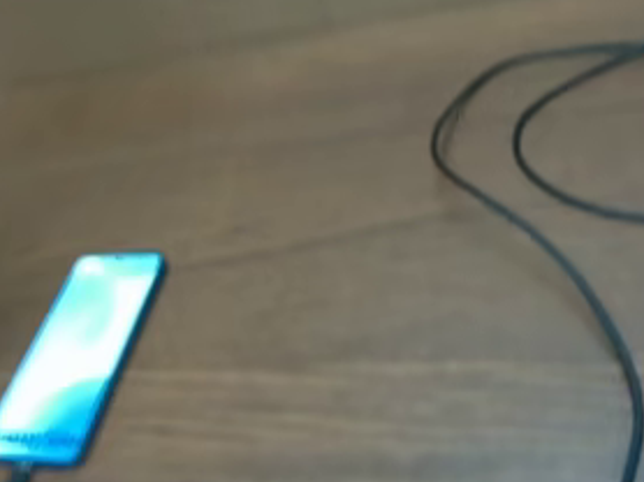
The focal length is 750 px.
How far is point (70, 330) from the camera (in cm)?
50.5
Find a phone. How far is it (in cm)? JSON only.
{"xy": [47, 415], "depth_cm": 45.5}
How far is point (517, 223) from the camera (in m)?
0.469
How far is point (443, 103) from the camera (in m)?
0.584
